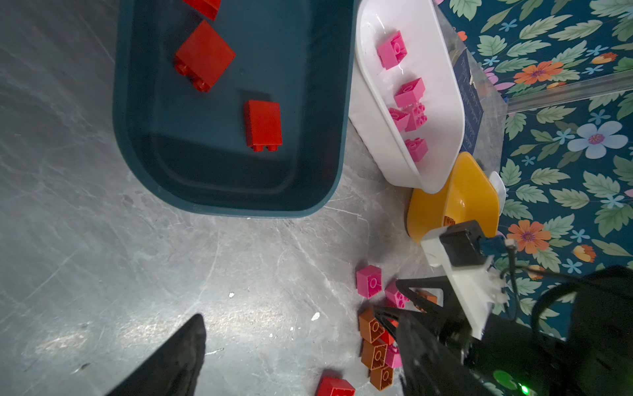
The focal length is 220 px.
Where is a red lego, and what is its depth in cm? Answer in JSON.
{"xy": [205, 55], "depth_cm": 18.0}
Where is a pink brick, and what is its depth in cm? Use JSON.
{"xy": [370, 275], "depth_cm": 30.5}
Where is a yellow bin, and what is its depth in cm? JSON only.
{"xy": [467, 200], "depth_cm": 48.4}
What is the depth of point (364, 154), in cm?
31.7
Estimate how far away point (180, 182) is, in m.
0.186
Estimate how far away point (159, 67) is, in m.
0.174
